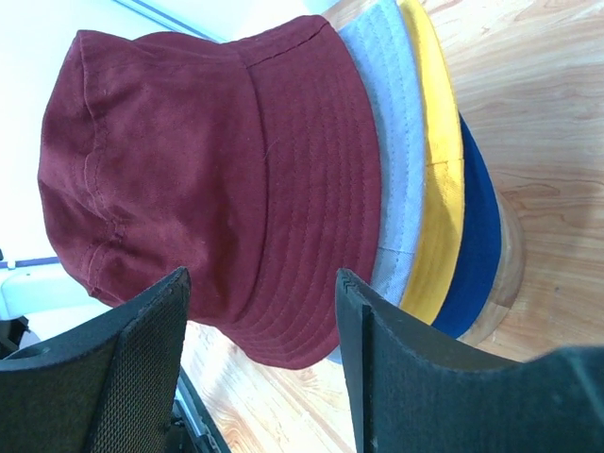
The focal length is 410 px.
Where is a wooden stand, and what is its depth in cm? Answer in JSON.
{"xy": [508, 283], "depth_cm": 27.1}
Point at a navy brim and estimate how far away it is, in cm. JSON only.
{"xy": [479, 249], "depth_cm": 20.7}
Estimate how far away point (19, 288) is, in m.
0.450
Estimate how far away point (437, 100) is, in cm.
17.3
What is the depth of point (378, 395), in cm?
8.4
